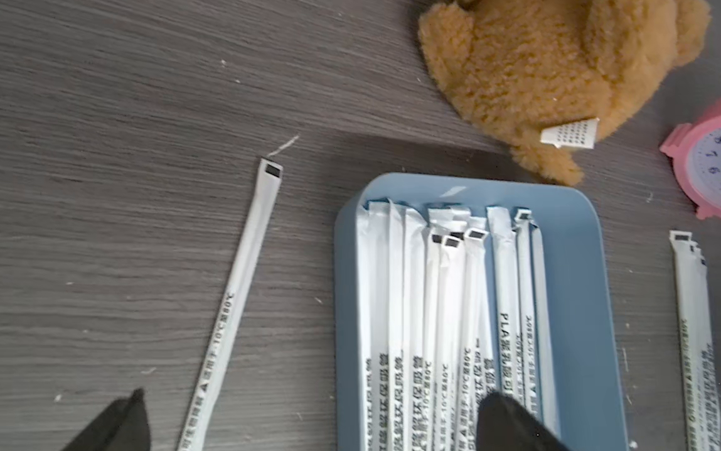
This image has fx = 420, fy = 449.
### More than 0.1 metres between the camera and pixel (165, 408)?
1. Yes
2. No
1

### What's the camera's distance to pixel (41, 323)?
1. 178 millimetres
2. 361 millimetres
1

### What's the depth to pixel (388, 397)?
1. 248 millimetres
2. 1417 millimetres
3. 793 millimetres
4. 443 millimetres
1

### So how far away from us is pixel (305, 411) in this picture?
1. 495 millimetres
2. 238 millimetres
2

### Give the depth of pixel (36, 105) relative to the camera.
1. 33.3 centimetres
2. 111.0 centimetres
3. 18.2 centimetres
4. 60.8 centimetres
3

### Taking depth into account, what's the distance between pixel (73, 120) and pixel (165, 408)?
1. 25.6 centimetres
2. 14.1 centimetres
2

